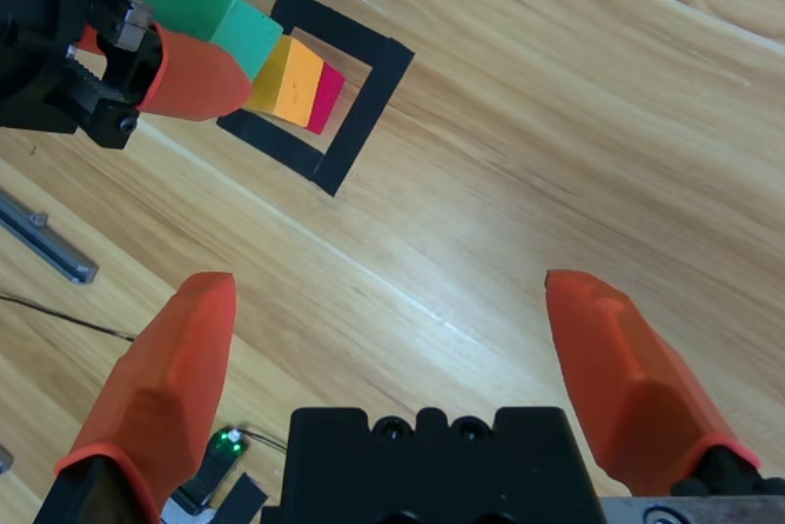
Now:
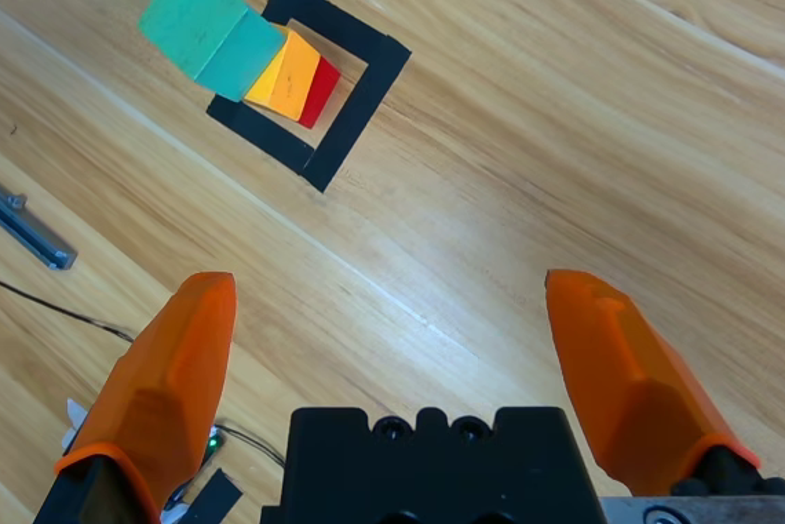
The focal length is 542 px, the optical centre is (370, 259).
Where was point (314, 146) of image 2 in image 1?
[323, 151]
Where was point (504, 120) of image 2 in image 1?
[510, 115]
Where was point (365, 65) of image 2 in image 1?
[369, 68]
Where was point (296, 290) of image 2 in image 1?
[312, 293]
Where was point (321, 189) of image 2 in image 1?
[332, 193]
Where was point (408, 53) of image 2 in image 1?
[411, 54]
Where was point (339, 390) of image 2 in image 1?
[357, 391]
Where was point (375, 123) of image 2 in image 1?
[381, 125]
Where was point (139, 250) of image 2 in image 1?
[158, 261]
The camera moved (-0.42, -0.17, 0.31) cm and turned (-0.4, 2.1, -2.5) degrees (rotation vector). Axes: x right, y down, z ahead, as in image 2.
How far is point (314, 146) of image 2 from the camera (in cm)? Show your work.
Match in image 1: (323, 151)
Lens distortion: small
Corrected for the turn = (323, 151) rotated by (0.4, -2.1, 2.5) degrees = (308, 144)
Disparity in x = 308 - 314 = -6 px, too small to triangulate
Estimated depth ≈ 34.6 cm
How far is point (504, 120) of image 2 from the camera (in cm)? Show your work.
Match in image 1: (510, 115)
Lens distortion: small
Corrected for the turn = (510, 115) rotated by (0.4, -2.1, 2.5) degrees = (495, 118)
Disparity in x = 495 - 504 = -9 px, too small to triangulate
Estimated depth ≈ 31.4 cm
